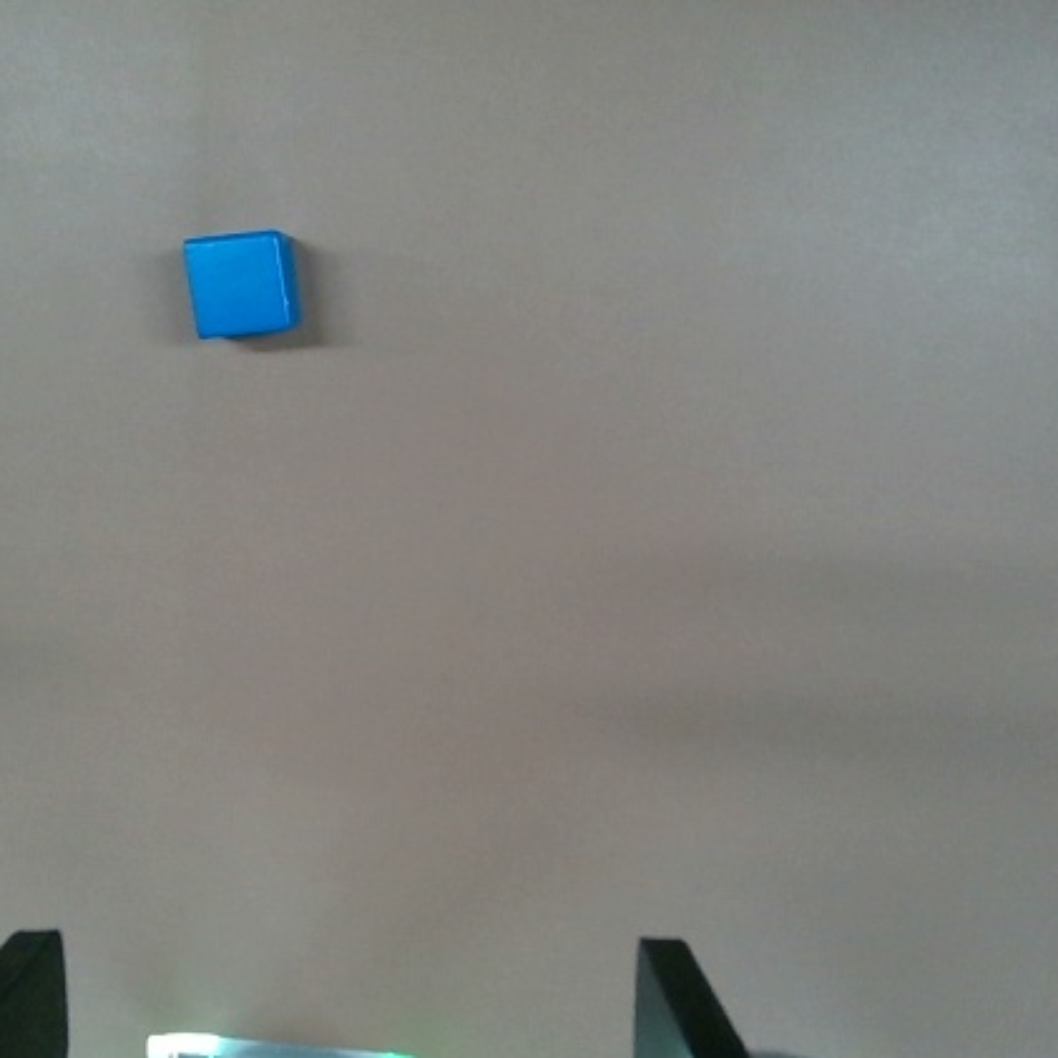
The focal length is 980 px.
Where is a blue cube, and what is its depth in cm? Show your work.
Position in the image: (245, 275)
Edges: (192, 291), (294, 277)
Span in pixels = sqrt((294 - 192)^2 + (291 - 277)^2) = 103 px
Physical span: about 5.3 cm
Depth = focal length * physical span / span in pixels = 980 * 5.3 / 103 = 50.4 cm
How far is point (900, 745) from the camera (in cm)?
63.2
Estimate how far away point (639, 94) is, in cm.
51.4
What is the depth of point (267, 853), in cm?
65.7
